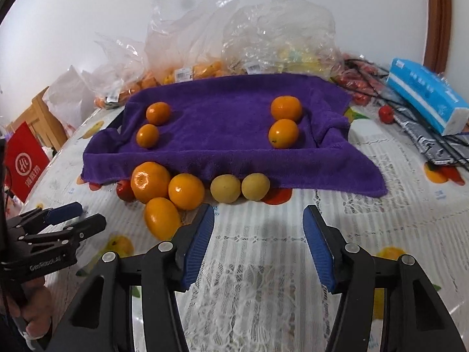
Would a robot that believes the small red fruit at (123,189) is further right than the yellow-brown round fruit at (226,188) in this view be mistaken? yes
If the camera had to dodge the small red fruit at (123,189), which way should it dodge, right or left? right
